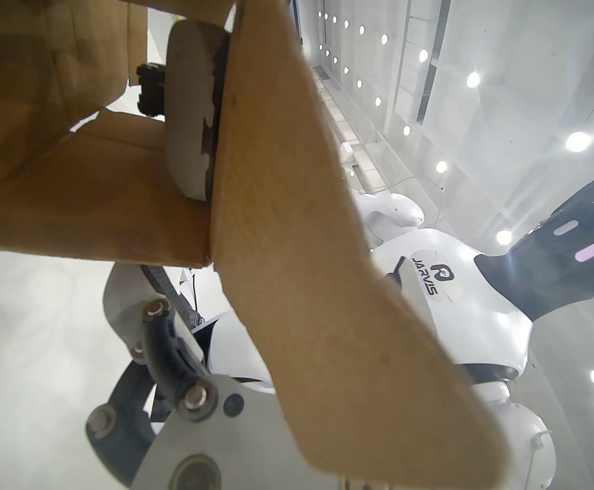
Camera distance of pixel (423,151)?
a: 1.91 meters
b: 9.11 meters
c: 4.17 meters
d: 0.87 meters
c

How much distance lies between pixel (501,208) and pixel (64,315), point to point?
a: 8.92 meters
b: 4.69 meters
b

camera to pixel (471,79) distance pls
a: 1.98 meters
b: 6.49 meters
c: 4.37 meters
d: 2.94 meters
d

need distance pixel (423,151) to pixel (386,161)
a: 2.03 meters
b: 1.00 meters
b

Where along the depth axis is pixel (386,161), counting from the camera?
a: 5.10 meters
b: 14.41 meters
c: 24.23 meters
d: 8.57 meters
a

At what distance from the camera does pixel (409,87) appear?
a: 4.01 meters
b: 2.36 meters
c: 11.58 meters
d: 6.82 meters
a

